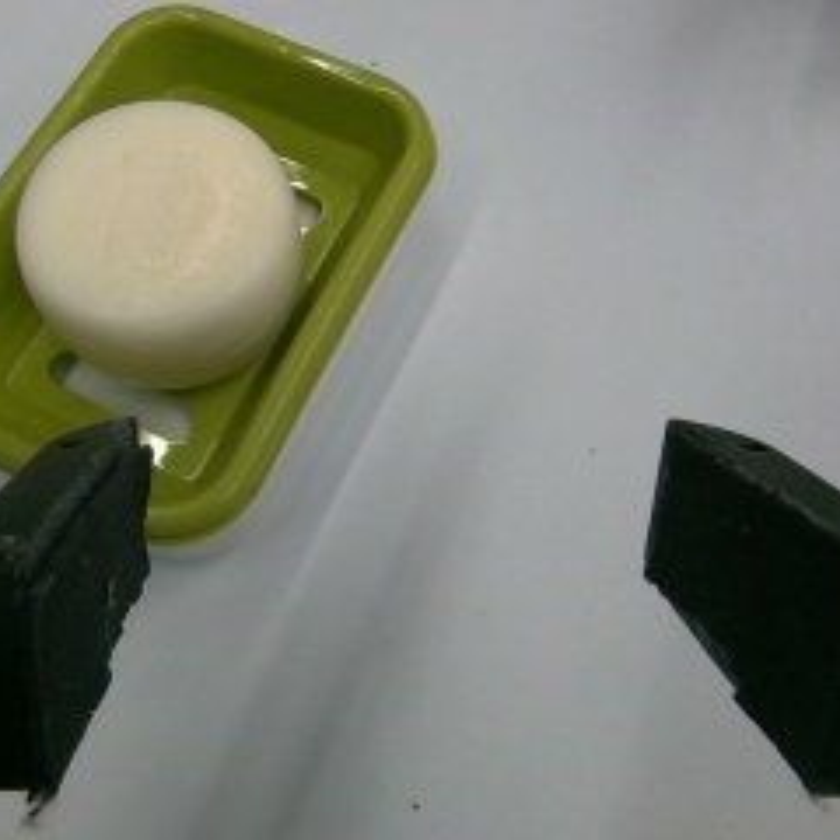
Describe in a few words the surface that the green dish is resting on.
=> A smooth, plain white surface
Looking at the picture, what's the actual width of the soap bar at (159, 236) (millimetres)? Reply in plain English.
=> I'd put it at 67 mm.
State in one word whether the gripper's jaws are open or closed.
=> Open
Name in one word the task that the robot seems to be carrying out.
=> Grasping
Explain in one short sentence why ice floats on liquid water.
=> Ice floats because it is less dense than liquid water.
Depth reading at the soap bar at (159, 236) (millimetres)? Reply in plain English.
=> It's 164 mm away.
